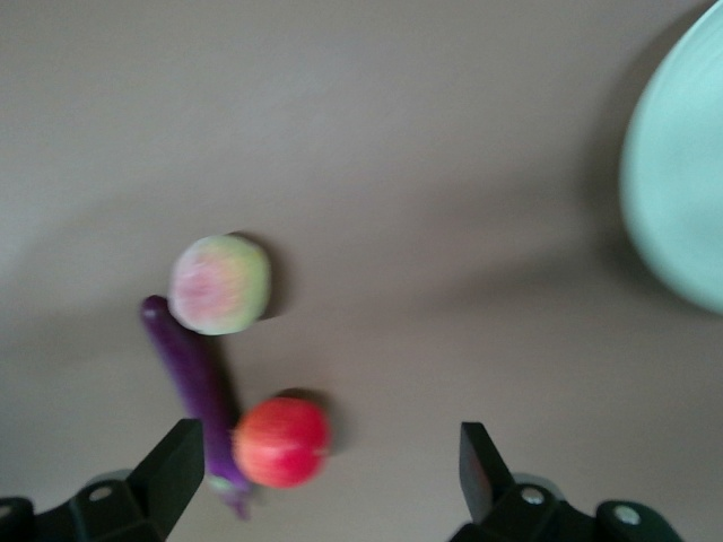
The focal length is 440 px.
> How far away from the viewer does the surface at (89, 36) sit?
34.5 cm
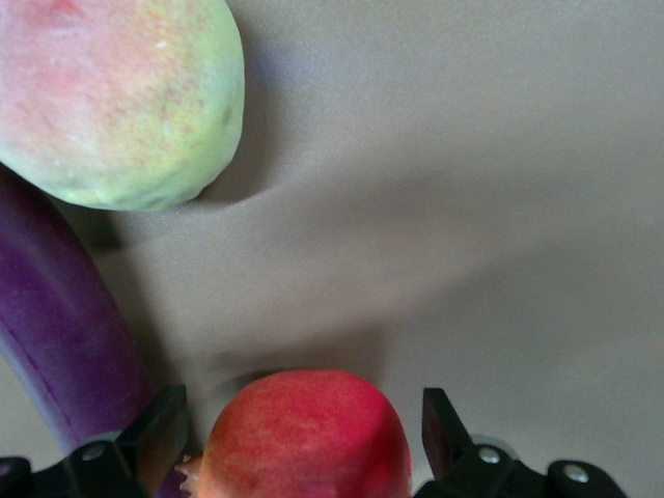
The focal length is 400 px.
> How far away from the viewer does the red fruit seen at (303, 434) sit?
12.4 cm
